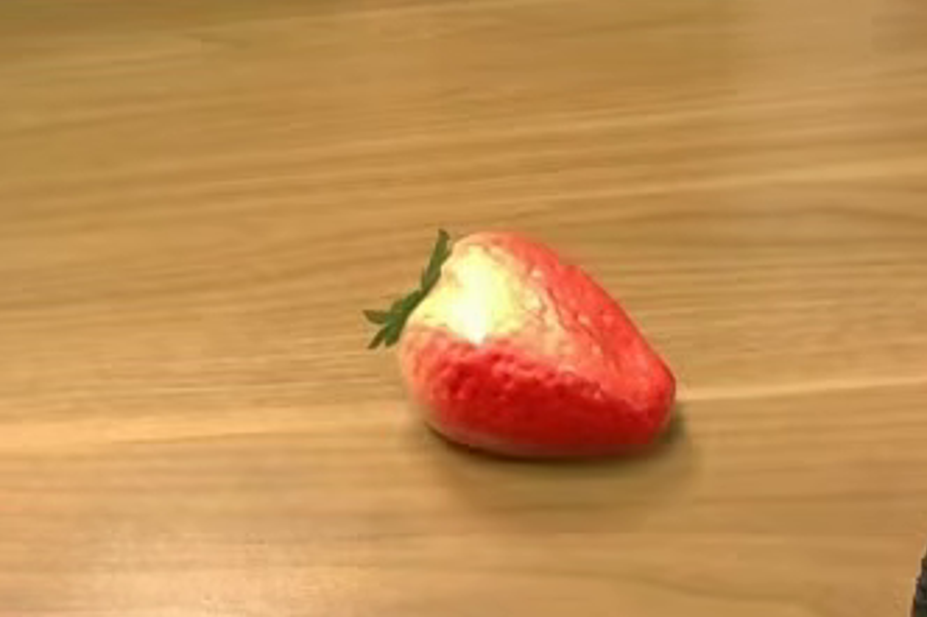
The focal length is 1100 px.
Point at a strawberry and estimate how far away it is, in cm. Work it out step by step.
Pixel: (526, 361)
Edges: (427, 268), (612, 453)
Span in the image = √((612 − 427)² + (453 − 268)²) = 262 px
True span ≈ 6.9 cm
Distance from the camera = focal length × true span / span in the image = 1100 × 6.9 / 262 = 29.0 cm
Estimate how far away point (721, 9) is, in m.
0.527
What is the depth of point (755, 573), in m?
0.264
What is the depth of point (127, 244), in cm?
40.0
